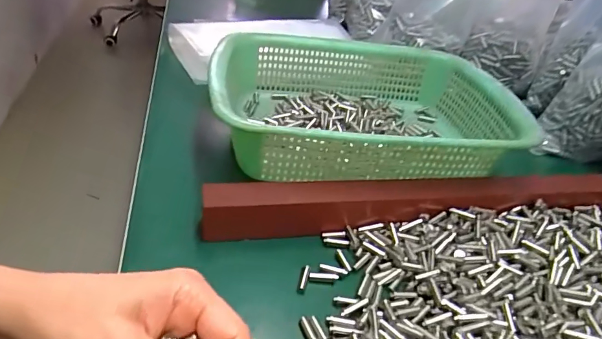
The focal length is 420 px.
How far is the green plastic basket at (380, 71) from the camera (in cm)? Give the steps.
Edge pixels: (211, 106), (527, 108)
True span ≈ 33.4 cm
Apparent span = √((527 - 211)² + (108 - 106)²) = 316 px
Distance from the camera = focal length × true span / apparent span = 420 × 33.4 / 316 = 44.4 cm
